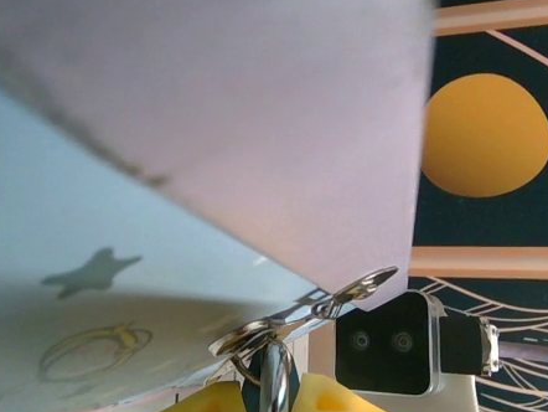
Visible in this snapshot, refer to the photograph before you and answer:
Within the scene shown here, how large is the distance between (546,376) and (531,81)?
1.295 feet

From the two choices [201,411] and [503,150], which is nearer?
[201,411]

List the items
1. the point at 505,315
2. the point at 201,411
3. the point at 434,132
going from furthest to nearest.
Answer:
1. the point at 434,132
2. the point at 505,315
3. the point at 201,411

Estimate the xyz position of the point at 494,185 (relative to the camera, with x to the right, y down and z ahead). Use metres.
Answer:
(0.300, -0.027, 0.678)

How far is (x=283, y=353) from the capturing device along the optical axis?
0.265ft

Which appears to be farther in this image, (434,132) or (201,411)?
(434,132)

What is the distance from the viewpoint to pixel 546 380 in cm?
62.3

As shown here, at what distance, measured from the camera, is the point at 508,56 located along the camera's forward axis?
70.0cm

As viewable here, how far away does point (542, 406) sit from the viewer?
0.619m

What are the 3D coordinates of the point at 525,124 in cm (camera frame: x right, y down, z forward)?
(34.2, -11.0, 68.1)

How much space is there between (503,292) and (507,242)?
6.7cm

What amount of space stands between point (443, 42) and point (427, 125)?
0.126 meters

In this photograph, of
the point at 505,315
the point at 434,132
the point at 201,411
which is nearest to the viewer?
the point at 201,411

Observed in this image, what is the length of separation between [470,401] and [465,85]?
0.605 m

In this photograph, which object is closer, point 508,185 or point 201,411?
point 201,411

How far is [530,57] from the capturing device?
0.692 meters

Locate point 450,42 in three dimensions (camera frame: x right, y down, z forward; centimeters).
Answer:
(25.5, -23.5, 72.4)

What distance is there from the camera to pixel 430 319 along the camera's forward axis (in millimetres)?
198

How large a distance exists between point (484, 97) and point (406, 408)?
0.603 meters

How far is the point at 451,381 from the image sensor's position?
0.647 feet

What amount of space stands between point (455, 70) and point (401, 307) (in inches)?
23.65

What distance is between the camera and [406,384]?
0.194 m

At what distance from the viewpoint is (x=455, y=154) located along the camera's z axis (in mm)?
697
